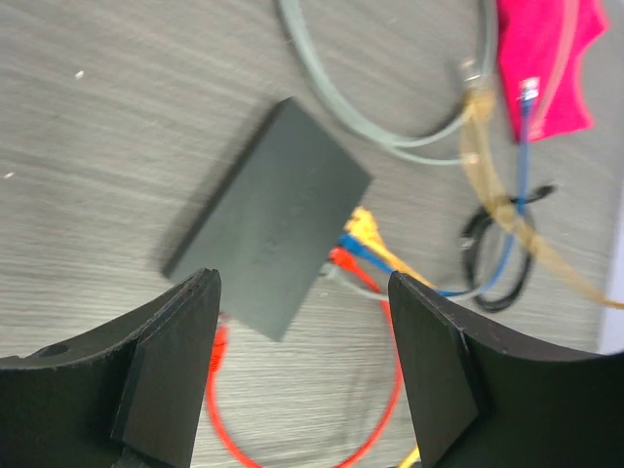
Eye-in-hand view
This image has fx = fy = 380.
<question>How far does the camera sit from the point at (505, 382)?</question>
<answer>Roughly 6.3 cm</answer>
<question>What is the true 3D distance from the point at (77, 239) to the point at (505, 382)?</question>
<answer>Roughly 25.1 cm</answer>
<question>Please tell me the depth of the point at (296, 121) as seen from the camera.</question>
<answer>Roughly 28.5 cm</answer>
<question>Could you figure out which of the point at (459, 435) and the point at (78, 235) is farther away?</question>
<answer>The point at (78, 235)</answer>
<question>Of the point at (77, 239) and the point at (64, 355), which one is farther from the camera?</question>
<answer>The point at (77, 239)</answer>
<question>what depth is the point at (137, 184) at</question>
<answer>Roughly 25.3 cm</answer>
<question>What distance is there between the point at (459, 435) and the point at (64, 355)?</question>
<answer>Roughly 8.2 cm</answer>
<question>Measure the point at (296, 121) to the point at (78, 235), straight line.</question>
<answer>Roughly 16.6 cm</answer>
